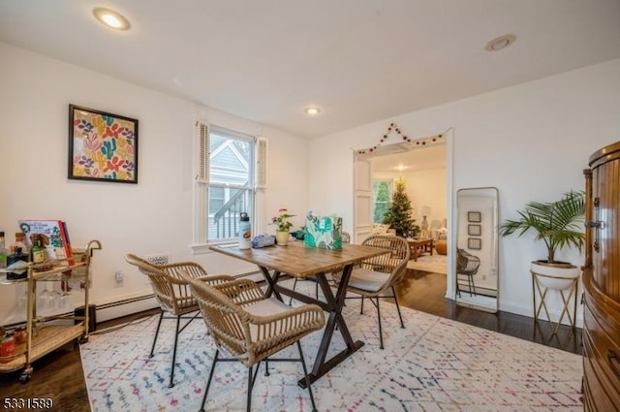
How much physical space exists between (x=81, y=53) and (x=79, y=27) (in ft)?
1.38

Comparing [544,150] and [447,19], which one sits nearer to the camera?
[447,19]

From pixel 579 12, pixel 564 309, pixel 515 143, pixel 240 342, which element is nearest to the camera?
pixel 240 342

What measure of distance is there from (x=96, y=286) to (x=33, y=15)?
2.29 m

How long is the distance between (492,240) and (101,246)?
4187mm

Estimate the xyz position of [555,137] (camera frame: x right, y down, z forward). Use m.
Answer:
(2.52, -0.71, 2.54)

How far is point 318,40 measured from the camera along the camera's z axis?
6.59 feet

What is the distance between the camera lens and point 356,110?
349cm

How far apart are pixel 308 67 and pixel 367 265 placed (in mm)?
2163

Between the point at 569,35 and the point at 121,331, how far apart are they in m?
4.59

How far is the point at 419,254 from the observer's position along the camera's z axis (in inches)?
242

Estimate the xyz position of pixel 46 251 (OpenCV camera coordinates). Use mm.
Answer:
(-2085, 360, 1954)

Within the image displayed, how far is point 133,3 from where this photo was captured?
1.64 meters

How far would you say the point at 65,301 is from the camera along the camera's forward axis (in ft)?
7.44

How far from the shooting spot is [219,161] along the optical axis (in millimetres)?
3580

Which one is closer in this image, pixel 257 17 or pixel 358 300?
pixel 257 17

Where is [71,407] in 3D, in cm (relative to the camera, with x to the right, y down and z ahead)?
(-140, 118, 145)

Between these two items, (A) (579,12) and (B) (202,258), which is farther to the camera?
(B) (202,258)

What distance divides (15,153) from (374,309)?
372 cm

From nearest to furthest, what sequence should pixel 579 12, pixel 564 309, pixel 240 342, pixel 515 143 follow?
pixel 240 342 → pixel 579 12 → pixel 564 309 → pixel 515 143

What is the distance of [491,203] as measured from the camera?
9.67 feet

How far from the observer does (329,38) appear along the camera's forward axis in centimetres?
198

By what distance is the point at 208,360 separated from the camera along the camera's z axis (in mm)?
1902
